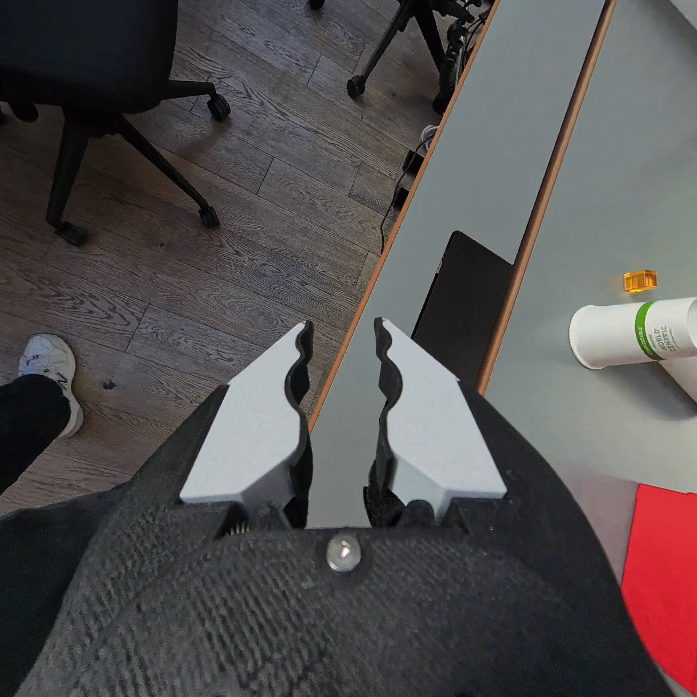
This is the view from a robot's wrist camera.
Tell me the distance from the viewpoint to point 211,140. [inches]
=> 40.0 inches
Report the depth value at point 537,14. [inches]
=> 16.6 inches
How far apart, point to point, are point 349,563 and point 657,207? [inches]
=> 27.3 inches
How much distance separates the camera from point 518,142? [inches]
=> 15.6 inches
